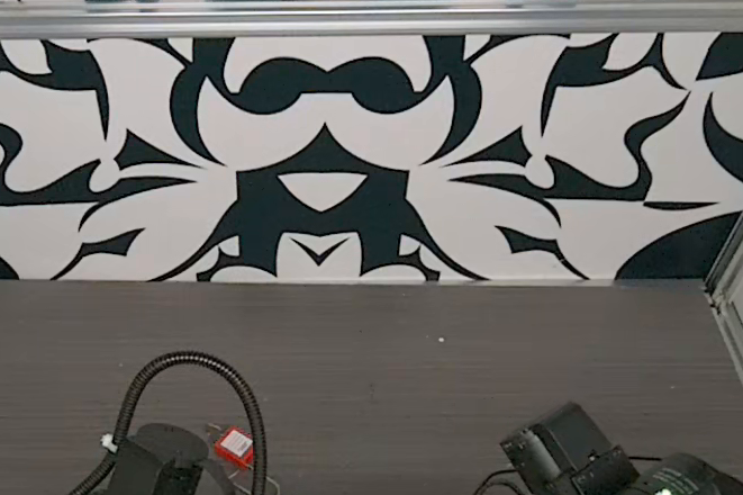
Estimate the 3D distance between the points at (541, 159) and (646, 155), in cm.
13.8
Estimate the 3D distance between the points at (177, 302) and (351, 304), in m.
0.259
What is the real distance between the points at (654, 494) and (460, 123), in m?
0.675
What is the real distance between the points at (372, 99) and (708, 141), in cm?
45.2
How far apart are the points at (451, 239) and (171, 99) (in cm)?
45.1
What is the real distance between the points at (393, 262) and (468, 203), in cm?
13.7
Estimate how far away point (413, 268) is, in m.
1.278
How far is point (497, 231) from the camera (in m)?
1.230
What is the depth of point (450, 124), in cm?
109.7
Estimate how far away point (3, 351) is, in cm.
126.2
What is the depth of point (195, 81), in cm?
104.1
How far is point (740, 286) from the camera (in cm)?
126.4
